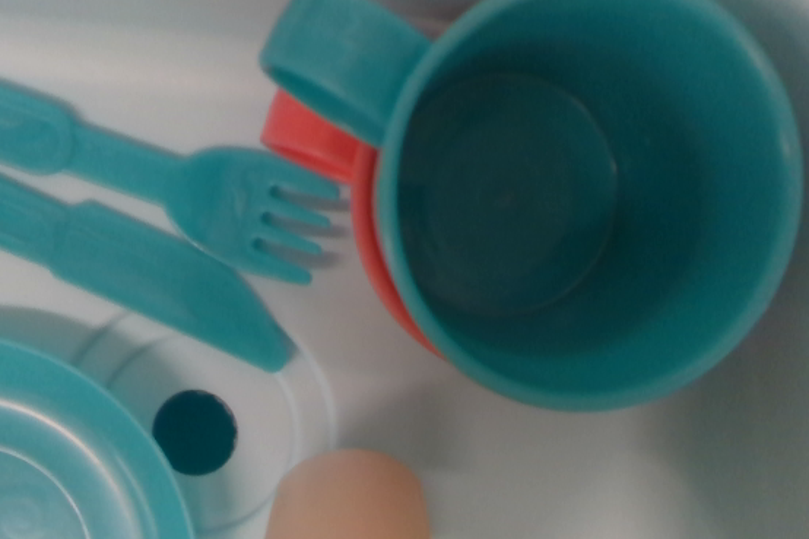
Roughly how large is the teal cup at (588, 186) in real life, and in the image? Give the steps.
True size: about 5.7 cm
Opposite edges: (479, 3), (701, 373)
Apparent size = sqrt((701 - 479)^2 + (373 - 3)^2) = 431 px
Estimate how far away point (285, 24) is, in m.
0.120
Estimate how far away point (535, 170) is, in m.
0.161
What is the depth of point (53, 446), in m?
0.183
